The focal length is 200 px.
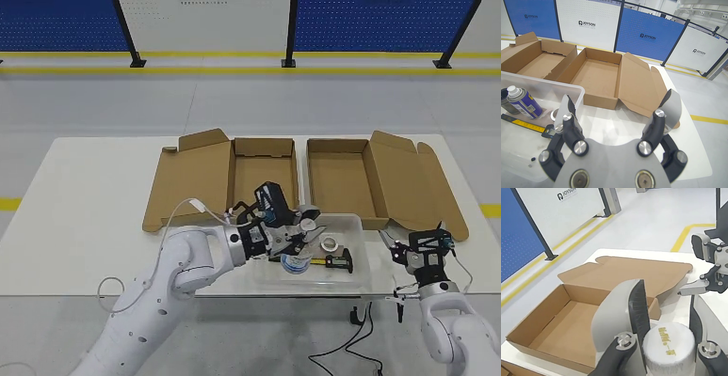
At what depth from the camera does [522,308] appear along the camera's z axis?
2.18m

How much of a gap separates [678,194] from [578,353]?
4.00 m

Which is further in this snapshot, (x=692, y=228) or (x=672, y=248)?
(x=692, y=228)

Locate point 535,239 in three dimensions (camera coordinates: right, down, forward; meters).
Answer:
(-0.956, -0.510, 2.811)

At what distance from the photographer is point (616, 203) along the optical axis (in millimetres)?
3758

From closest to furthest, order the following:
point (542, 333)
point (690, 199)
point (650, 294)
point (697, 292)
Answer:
1. point (697, 292)
2. point (650, 294)
3. point (542, 333)
4. point (690, 199)

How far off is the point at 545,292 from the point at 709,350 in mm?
2328

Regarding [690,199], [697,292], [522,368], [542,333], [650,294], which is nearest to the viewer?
[697,292]

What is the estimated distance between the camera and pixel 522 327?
1.886ft

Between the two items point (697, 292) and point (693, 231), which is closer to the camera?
point (697, 292)

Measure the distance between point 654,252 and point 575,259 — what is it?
2.00m

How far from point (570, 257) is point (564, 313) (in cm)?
218.6

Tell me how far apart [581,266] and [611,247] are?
1.94 m

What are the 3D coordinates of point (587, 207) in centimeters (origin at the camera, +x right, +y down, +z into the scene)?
(-41.3, -116.5, 342.5)

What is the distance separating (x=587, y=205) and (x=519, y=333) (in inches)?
124.27

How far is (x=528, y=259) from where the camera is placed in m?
2.78

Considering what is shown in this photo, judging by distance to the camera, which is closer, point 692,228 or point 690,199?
point 692,228

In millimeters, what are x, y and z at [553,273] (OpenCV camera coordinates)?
(-685, -96, 2579)

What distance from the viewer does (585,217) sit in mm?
3429

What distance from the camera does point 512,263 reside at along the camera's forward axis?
8.605ft

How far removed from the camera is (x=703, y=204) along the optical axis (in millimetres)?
3067

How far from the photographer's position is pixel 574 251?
2.90 m

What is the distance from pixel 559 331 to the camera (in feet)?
1.97
